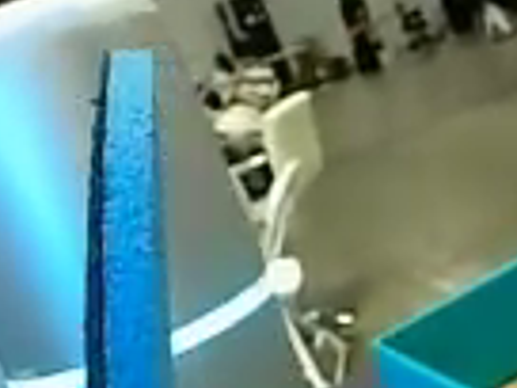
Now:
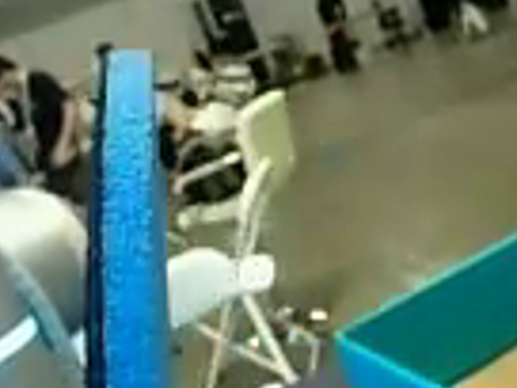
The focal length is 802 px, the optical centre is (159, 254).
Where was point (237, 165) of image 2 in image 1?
[263, 167]
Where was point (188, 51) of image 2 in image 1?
[211, 53]
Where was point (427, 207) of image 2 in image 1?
[454, 210]
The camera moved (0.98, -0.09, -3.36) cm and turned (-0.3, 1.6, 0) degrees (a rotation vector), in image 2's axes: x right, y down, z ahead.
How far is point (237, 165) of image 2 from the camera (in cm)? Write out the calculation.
Same point in image 1: (263, 167)
Lens distortion: small
Without the rotation = (263, 167) rotated by (0.3, -1.6, 0) degrees = (240, 163)
Parallax in x = 240 − 237 = 3 px, too small to triangulate
Estimated depth ≈ 292.2 cm
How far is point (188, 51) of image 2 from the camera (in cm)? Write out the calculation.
Same point in image 1: (211, 53)
Lens distortion: small
Without the rotation = (211, 53) rotated by (0.3, -1.6, 0) degrees = (189, 49)
Parallax in y = 49 − 51 = -2 px, too small to triangulate
Estimated depth ≈ 668.5 cm
